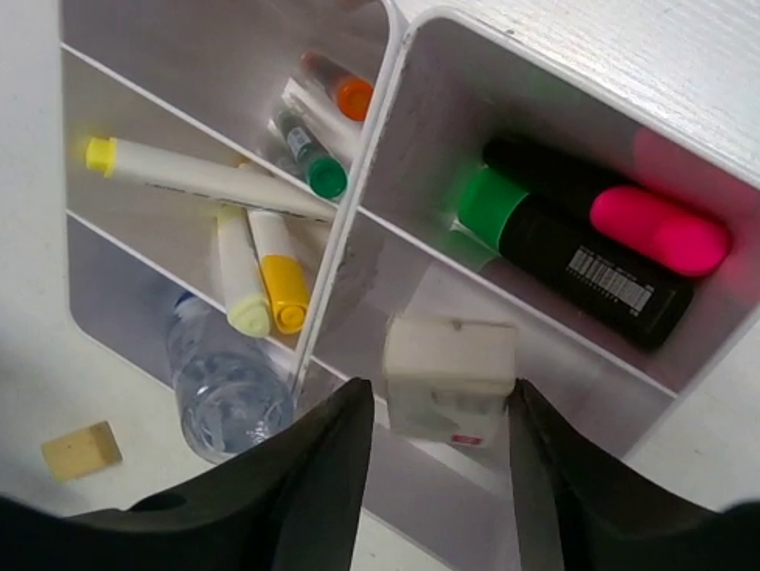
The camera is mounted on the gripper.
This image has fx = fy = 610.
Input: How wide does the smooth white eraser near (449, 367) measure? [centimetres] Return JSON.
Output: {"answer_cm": 2.8}
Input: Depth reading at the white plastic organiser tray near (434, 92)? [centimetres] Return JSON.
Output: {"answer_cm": 15.3}
